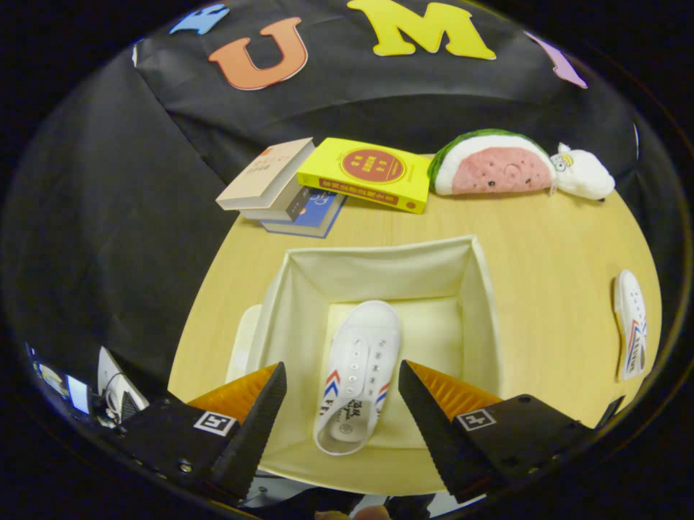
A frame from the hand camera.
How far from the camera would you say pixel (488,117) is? Roughly 47.1 centimeters from the viewpoint.
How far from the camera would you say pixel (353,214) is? Roughly 50.0 centimeters from the viewpoint.
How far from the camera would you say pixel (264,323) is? Roughly 19.1 centimeters from the viewpoint.
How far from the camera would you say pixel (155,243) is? Roughly 61.7 centimeters from the viewpoint.
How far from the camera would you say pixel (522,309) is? Roughly 26.8 centimeters from the viewpoint.
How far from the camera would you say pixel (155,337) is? Roughly 60.5 centimeters from the viewpoint.
